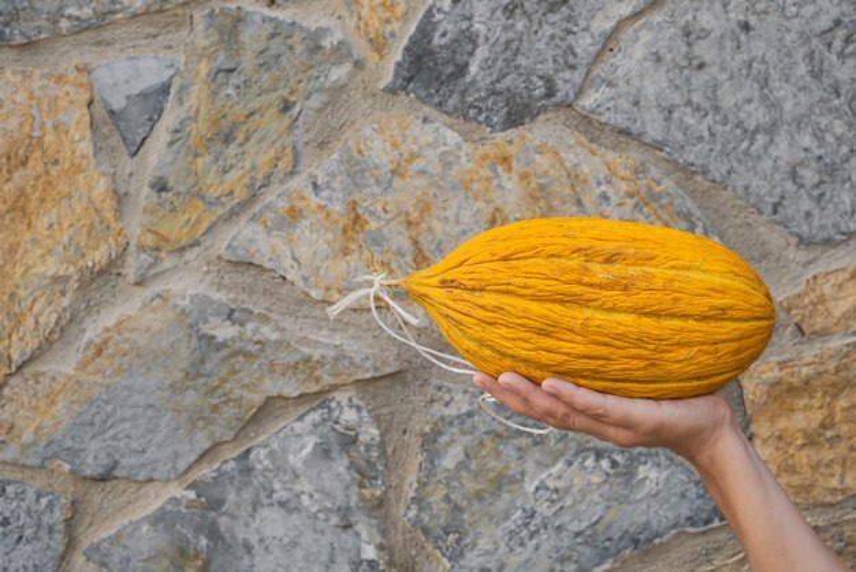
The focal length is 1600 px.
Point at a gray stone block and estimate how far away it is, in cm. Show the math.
Location: (134, 95)
Edge pixels: (129, 153), (140, 56)
Size in the image = √((140 − 129)² + (153 − 56)²) = 98 px
True size ≈ 7.2 cm
Depth = focal length × true size / size in the image = 1600 × 7.2 / 98 = 117.6 cm
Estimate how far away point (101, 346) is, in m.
1.193
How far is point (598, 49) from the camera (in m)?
1.169
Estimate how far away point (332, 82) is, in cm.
118.5
